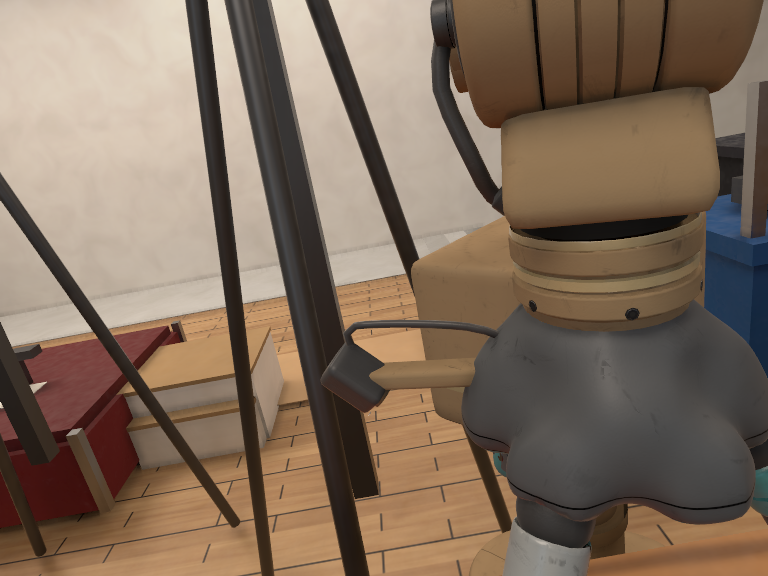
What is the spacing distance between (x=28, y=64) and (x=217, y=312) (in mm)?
2931

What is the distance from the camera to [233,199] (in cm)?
502.9

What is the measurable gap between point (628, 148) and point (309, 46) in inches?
198.76

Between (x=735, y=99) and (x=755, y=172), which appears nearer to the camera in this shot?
(x=755, y=172)

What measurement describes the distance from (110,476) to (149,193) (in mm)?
3648

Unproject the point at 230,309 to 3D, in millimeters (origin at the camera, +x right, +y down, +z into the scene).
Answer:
(-315, 44, 1033)

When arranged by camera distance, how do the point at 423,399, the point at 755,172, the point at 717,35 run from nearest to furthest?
the point at 717,35
the point at 755,172
the point at 423,399

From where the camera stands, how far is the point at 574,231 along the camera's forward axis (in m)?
0.149

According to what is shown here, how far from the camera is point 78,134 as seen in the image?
4774 millimetres

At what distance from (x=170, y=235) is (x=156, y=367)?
10.112 feet

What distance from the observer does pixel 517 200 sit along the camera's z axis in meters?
0.144

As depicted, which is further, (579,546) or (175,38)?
(175,38)

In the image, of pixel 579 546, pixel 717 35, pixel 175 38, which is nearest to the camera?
pixel 717 35

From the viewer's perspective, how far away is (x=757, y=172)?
1.308 meters

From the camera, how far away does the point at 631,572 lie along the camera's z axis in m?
0.520

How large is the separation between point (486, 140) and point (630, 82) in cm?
510.9

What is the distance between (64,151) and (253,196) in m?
1.812

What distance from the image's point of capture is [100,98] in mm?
4684

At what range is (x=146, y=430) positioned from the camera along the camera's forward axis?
2163 millimetres

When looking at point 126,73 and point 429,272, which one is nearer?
point 429,272

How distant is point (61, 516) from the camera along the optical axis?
1935 mm

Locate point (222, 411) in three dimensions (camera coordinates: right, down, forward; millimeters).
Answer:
(-689, 527, 2144)

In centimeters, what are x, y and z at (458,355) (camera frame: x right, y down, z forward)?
(11.5, 10.4, 77.4)
